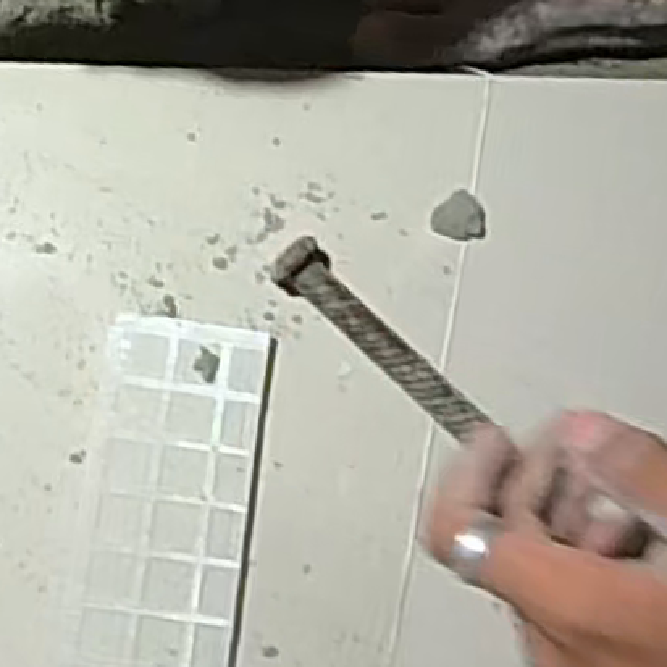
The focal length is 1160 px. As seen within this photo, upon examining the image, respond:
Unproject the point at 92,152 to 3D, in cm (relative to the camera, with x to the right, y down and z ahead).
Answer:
(-11.7, -8.8, 55.2)

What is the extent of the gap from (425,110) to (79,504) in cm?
24.8

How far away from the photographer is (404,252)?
55.7 centimetres

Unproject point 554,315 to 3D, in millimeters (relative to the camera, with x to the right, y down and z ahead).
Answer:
(102, -9, 558)

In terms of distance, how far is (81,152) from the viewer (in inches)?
21.70

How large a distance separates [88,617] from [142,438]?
0.262 ft

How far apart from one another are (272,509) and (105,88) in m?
0.22

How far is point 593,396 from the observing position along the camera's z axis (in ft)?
1.82

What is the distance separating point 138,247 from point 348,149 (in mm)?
112

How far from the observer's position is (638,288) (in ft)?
1.84

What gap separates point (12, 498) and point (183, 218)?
0.15m

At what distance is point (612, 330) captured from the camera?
0.56 m

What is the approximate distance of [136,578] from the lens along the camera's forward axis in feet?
1.67

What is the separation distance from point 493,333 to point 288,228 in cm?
10.7

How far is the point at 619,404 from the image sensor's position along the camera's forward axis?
0.55 metres

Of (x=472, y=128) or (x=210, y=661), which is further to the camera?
(x=472, y=128)

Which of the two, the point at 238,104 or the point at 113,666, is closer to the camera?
the point at 113,666

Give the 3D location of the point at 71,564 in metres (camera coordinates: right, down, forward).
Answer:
(-0.115, 0.101, 0.510)

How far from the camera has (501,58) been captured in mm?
612

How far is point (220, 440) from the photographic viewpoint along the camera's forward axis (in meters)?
0.53
